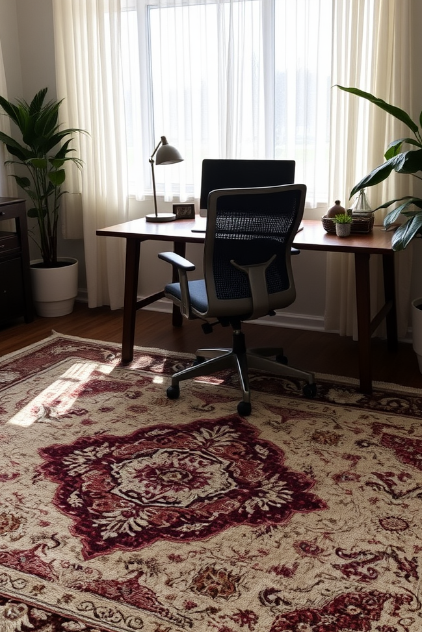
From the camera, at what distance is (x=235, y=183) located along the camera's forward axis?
3.77 meters

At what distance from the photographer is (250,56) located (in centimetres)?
415

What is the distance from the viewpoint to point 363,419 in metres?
3.09

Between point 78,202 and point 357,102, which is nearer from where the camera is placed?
point 357,102

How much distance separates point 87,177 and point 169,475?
275cm

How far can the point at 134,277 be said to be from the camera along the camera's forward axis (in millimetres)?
3715

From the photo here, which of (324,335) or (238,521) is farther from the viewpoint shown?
(324,335)

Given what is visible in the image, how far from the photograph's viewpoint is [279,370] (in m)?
3.36

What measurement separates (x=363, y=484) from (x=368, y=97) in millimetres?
1842

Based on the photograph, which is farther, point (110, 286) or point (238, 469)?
point (110, 286)

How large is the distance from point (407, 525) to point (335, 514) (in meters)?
0.24

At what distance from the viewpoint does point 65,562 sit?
2.18 m

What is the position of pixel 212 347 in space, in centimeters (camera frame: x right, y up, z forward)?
(1, -18, 407)

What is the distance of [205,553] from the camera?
2.20 m

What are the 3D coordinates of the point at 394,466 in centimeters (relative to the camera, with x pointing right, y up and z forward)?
(72, -59, 268)

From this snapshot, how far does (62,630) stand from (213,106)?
3.34 meters

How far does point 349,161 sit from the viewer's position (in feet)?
13.0

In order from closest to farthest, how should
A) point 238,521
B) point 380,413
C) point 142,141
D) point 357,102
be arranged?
point 238,521, point 380,413, point 357,102, point 142,141

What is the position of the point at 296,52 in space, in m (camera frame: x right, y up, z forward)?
(0.52, 1.60, 4.04)

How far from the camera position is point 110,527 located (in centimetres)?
236

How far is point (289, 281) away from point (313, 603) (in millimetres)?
1592

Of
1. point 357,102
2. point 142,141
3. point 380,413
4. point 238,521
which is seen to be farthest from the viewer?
point 142,141

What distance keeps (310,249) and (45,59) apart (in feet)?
9.35
